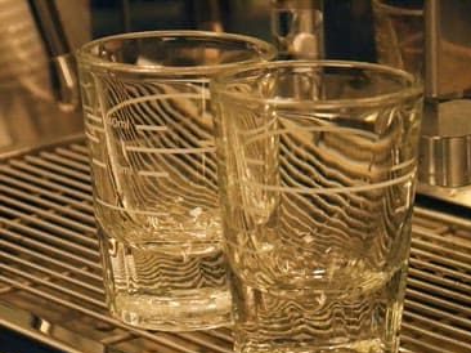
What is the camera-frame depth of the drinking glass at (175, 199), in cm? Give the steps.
Edges: (175, 30), (175, 332)
Physical size across the line of sight: about 8.8 cm
Size in pixels = 332 - 30 = 302 px
Focal length: about 2610 px
Depth = focal length * physical size / size in pixels = 2610 * 8.8 / 302 = 76.1 cm
